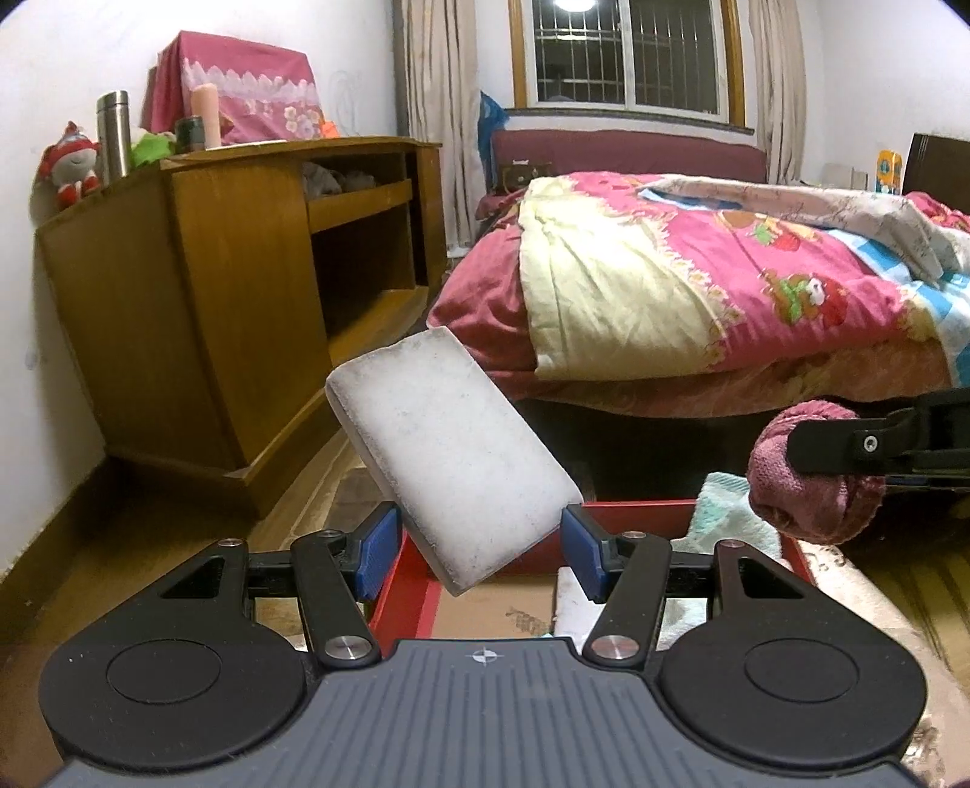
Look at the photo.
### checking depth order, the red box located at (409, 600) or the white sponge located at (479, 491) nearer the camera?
The white sponge.

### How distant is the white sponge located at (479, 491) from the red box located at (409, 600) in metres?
0.188 m.

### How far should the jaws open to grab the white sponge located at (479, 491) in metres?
0.055 m.

